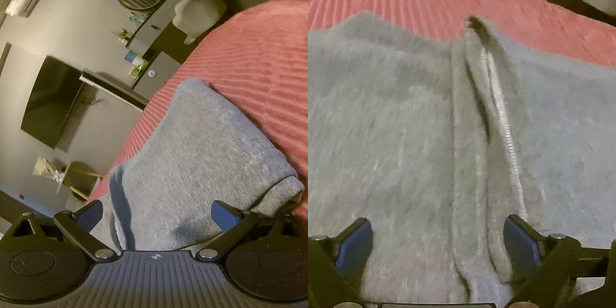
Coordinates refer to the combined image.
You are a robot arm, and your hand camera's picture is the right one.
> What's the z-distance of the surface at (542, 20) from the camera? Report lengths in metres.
roughly 0.44 m
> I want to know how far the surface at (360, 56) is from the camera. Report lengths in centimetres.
roughly 23 cm
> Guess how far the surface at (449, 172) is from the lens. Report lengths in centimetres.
roughly 19 cm
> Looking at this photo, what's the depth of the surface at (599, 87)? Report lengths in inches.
roughly 11 in
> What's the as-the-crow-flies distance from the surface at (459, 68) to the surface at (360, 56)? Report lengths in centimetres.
roughly 8 cm
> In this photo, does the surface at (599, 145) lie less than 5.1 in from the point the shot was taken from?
no
